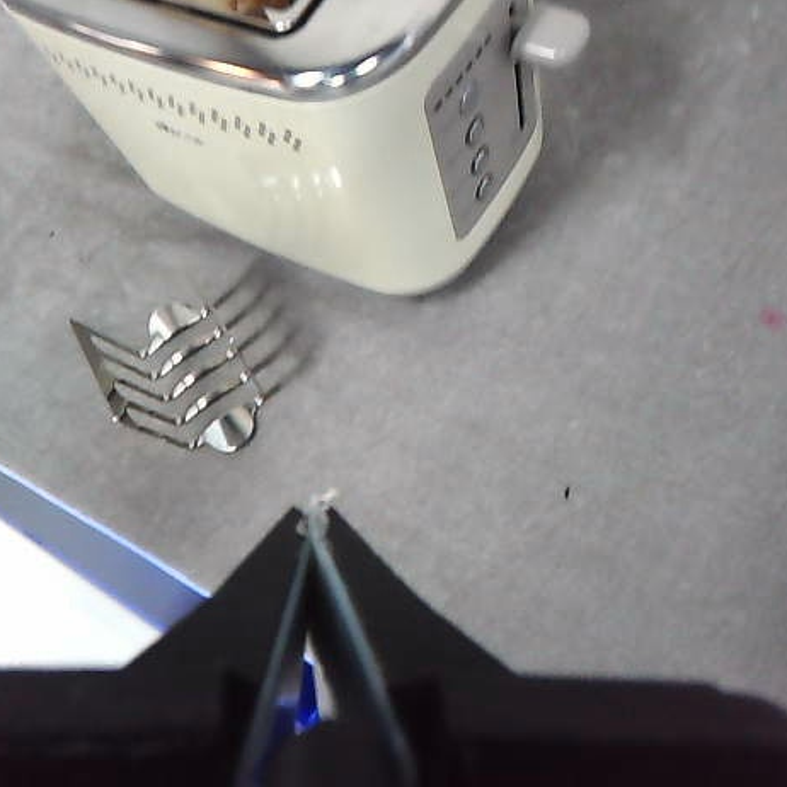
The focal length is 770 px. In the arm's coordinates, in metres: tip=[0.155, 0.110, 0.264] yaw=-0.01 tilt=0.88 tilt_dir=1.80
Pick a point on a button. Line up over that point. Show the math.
Button: pixel (551, 38)
Where the gripper would land: (469, 679)
Offset right in the image ≈ 0.066 m
Offset up in the image ≈ 0.233 m
Image right, in the arm's axes = (cos(yaw), sin(yaw)) = (cos(-0.01), sin(-0.01)) = (1.000, -0.010)
Image up, in the arm's axes = (-sin(yaw), cos(yaw)) = (0.010, 1.000)
Move = offset right * image right + offset up * image up = 0.066 * (1.000, -0.010) + 0.233 * (0.010, 1.000) = (0.068, 0.232) m
Target = tip + move = (0.155, 0.110) + (0.068, 0.232) = (0.223, 0.342) m
Distance to move = sqrt(0.068^2 + 0.232^2) = 0.242 m
Lined up before moving (within 0.02 m)? 0.242 >= 0.02, so no
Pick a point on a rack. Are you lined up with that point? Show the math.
Rack: pixel (181, 379)
Where the gripper would land: (469, 679)
Offset right in the image ≈ -0.159 m
Offset up in the image ≈ 0.172 m
Image right, in the arm's axes = (cos(yaw), sin(yaw)) = (cos(-0.01), sin(-0.01)) = (1.000, -0.010)
Image up, in the arm's axes = (-sin(yaw), cos(yaw)) = (0.010, 1.000)
Move = offset right * image right + offset up * image up = -0.159 * (1.000, -0.010) + 0.172 * (0.010, 1.000) = (-0.157, 0.174) m
Target = tip + move = (0.155, 0.110) + (-0.157, 0.174) = (-0.002, 0.284) m
Distance to move = sqrt((-0.157)^2 + 0.174^2) = 0.234 m
Lined up (within 0.02 m)? 0.234 >= 0.02, so no
